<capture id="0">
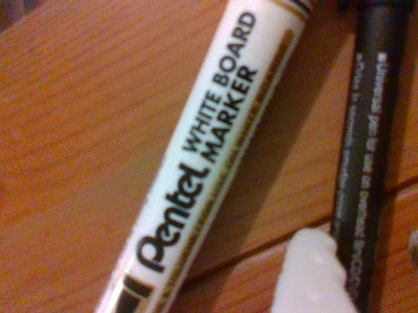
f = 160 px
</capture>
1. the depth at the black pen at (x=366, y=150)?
7.0 centimeters
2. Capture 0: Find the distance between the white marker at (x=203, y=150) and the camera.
7.1 centimeters
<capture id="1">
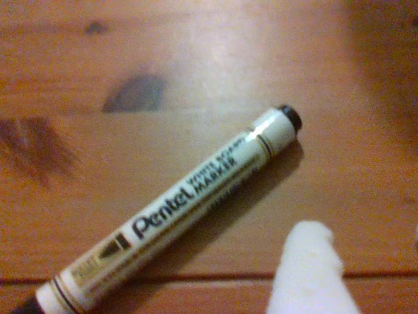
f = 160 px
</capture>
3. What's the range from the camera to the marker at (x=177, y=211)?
7.0 centimeters
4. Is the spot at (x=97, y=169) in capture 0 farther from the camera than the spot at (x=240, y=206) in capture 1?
yes
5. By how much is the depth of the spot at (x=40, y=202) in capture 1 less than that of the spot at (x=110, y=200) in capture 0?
2.0 centimeters
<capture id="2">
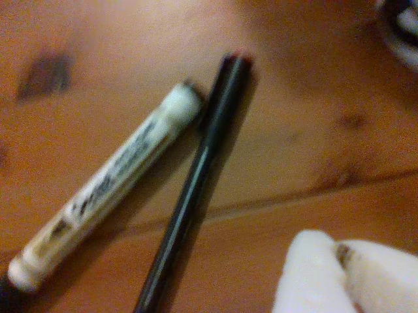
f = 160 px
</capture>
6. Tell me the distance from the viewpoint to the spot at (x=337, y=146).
7.9 centimeters
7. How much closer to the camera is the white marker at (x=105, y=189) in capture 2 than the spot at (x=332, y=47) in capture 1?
2.1 centimeters
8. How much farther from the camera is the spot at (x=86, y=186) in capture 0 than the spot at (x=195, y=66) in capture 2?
2.2 centimeters
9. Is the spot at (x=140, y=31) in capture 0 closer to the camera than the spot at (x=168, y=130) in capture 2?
no
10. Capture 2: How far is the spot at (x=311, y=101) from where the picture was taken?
8.0 centimeters
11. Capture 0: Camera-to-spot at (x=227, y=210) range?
9.3 centimeters
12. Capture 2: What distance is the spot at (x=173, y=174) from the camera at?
8.0 centimeters
